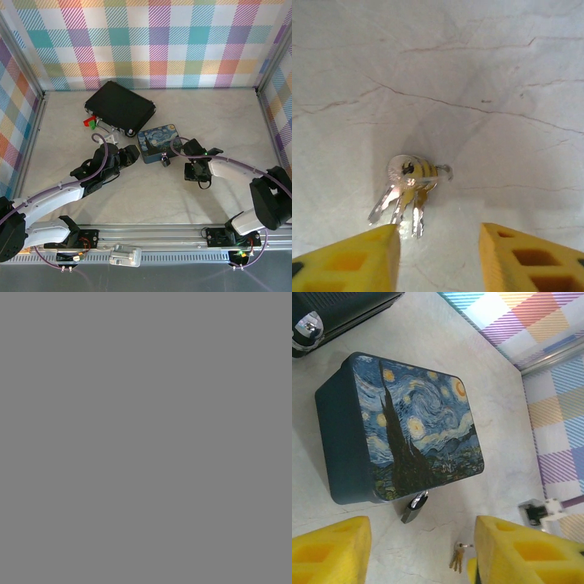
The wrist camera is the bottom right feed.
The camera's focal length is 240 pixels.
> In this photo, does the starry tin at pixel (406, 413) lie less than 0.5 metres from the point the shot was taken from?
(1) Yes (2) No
(1) Yes
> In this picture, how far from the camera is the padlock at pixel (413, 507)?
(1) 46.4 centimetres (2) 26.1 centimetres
(2) 26.1 centimetres
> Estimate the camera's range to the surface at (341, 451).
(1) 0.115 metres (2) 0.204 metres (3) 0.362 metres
(2) 0.204 metres
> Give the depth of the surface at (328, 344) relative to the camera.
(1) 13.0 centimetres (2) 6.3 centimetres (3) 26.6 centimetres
(3) 26.6 centimetres
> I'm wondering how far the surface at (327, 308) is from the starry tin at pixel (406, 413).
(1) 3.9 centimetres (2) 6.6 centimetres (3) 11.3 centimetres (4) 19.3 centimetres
(3) 11.3 centimetres
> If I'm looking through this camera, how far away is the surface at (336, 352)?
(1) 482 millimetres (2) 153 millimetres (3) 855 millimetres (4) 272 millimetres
(4) 272 millimetres
